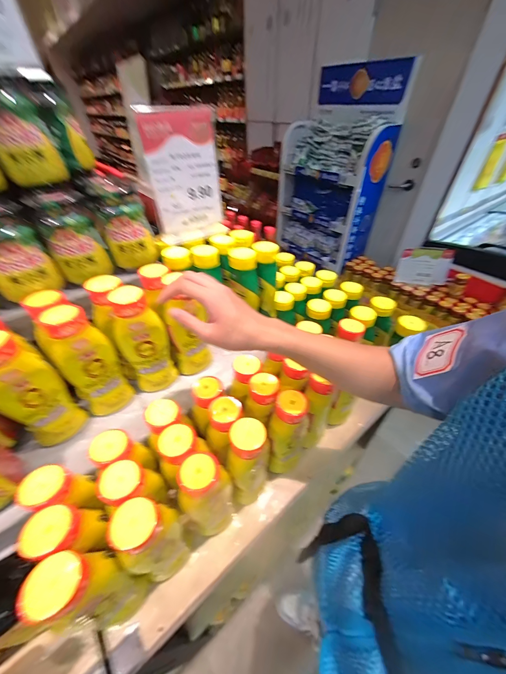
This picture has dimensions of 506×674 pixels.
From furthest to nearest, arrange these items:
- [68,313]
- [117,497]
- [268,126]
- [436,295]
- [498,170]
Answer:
[268,126] → [498,170] → [436,295] → [68,313] → [117,497]

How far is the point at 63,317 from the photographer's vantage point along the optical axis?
1.205ft

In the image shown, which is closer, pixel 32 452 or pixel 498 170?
pixel 32 452

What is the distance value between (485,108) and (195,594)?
7.139 feet

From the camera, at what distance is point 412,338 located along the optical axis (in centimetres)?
36.2

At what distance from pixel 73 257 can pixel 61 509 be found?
0.37 meters

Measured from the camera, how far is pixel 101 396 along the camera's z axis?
18.23 inches

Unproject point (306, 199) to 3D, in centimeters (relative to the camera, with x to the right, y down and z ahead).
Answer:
(38.7, -100.2, 185.7)

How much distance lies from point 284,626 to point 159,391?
1049 mm

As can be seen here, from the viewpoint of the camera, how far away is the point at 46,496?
329 millimetres

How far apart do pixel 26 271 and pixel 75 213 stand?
0.12 metres

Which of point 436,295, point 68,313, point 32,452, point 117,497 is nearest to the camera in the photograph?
point 117,497

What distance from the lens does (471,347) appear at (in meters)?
0.26

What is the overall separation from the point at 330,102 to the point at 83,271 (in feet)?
6.33

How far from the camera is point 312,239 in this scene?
6.212 feet

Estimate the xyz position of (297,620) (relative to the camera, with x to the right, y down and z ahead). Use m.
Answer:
(0.158, 1.011, 0.910)

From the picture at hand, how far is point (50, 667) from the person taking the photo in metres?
0.36

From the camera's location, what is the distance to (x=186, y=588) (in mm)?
423

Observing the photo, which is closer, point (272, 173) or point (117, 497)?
point (117, 497)

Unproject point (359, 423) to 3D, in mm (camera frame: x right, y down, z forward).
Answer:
(243, 197, 583)

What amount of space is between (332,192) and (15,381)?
1865mm

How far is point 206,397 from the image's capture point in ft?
1.43
